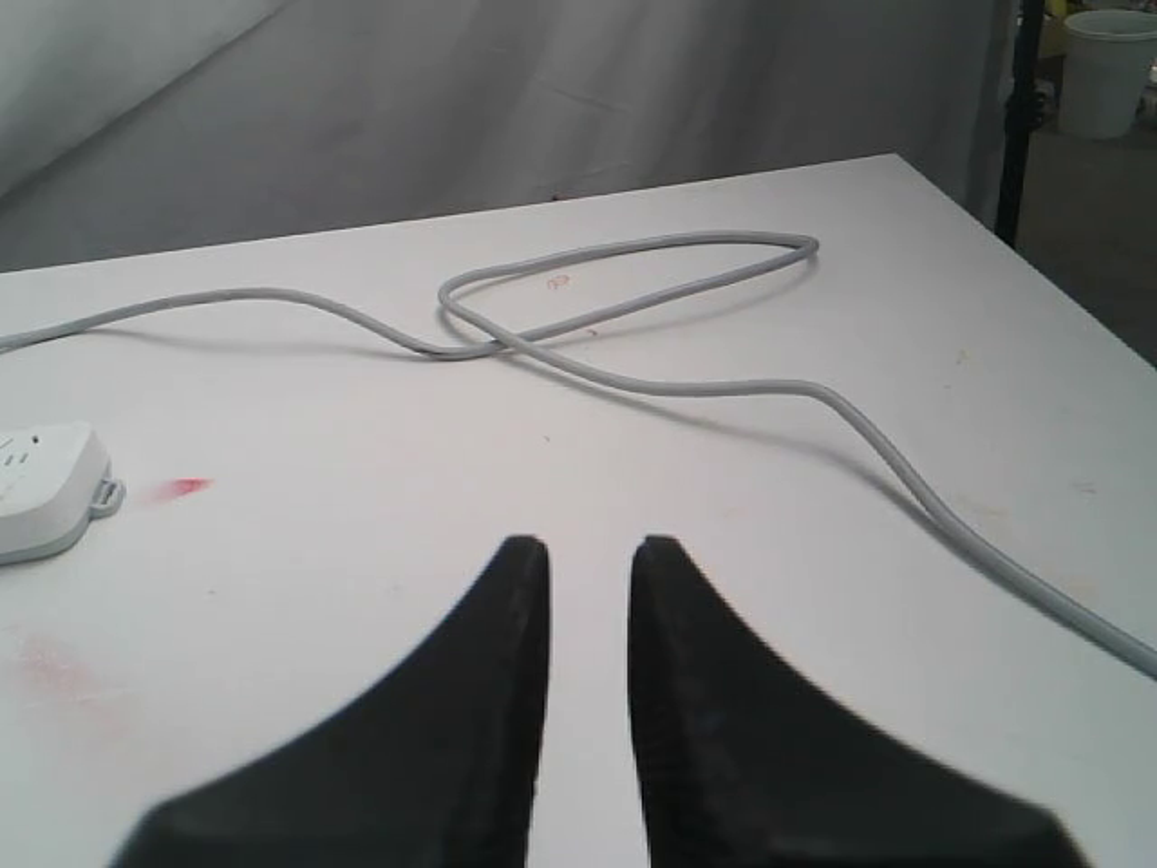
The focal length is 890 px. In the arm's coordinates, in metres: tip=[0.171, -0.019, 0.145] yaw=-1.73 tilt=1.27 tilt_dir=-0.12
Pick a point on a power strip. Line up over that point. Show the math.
Power strip: pixel (46, 485)
Where the gripper would land: below the image
Error right in the image: about -0.245 m
Error up in the image: about 0.208 m
Image right, in the arm's axes = (cos(yaw), sin(yaw)) = (cos(-1.73), sin(-1.73)) = (-0.159, -0.987)
Image up, in the arm's axes = (-sin(yaw), cos(yaw)) = (0.987, -0.159)
Move = error right * image right + error up * image up = -0.245 * (-0.159, -0.987) + 0.208 * (0.987, -0.159) = (0.244, 0.209) m
New position = tip + move = (0.171, -0.019) + (0.244, 0.209) = (0.415, 0.190) m
Length of the move = sqrt(0.244^2 + 0.209^2) = 0.321 m
Lined up before moving (within 0.02 m)? 0.321 >= 0.02, so no
